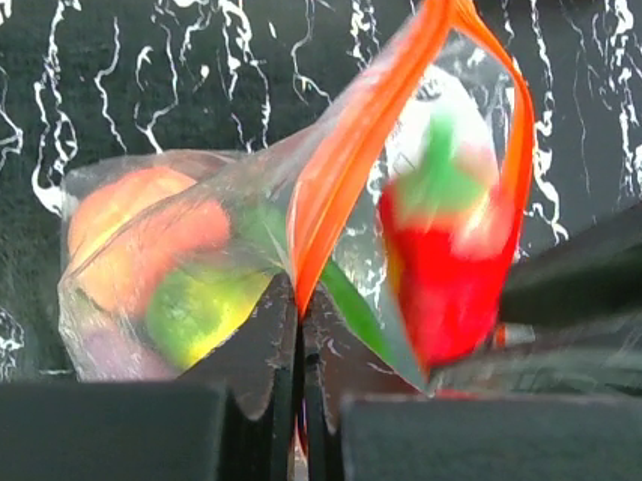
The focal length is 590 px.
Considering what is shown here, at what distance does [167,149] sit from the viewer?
0.358 metres

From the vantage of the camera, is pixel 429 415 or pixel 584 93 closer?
pixel 429 415

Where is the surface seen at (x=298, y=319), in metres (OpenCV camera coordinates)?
(-0.004, 0.015, 0.115)

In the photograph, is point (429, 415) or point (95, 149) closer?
point (429, 415)

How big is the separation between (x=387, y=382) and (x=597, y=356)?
104mm

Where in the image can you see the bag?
(191, 271)

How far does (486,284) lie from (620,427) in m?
0.145

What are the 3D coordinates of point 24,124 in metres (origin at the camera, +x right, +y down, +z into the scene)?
(-0.166, -0.065, 0.322)

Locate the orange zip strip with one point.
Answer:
(355, 136)

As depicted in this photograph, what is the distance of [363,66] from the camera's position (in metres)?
0.428

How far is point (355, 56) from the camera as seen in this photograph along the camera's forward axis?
1.397ft

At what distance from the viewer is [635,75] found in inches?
22.67

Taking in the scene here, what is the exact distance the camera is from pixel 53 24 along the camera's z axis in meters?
0.331

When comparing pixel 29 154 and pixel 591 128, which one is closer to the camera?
pixel 29 154

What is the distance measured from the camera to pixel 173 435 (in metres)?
0.033

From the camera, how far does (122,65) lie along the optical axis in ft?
1.142

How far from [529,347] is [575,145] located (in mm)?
415

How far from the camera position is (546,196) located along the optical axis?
50.7 cm
